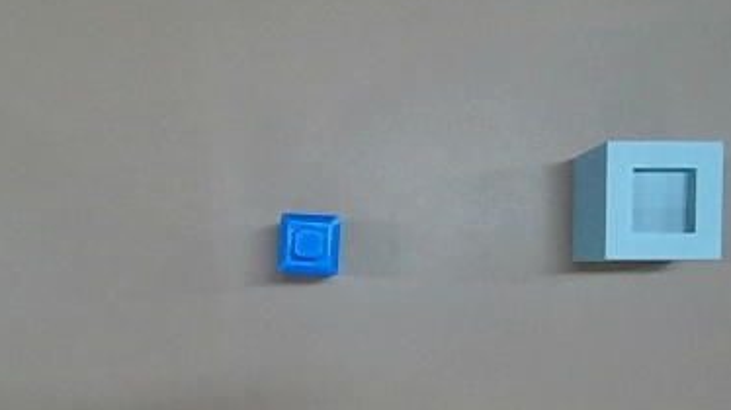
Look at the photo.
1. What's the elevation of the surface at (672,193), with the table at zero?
approximately 2.7 inches
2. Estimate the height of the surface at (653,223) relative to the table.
approximately 2.7 inches
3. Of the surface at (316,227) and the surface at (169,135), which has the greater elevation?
the surface at (316,227)
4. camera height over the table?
approximately 25.6 inches
